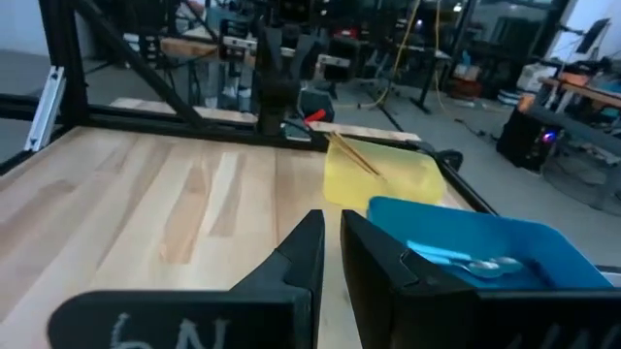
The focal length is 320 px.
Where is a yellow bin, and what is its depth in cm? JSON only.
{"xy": [402, 169], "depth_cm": 57.8}
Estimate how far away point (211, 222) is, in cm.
41.2
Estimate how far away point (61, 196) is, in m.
0.407
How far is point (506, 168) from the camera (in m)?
3.040
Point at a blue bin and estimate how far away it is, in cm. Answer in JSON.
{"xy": [483, 236], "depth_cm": 42.3}
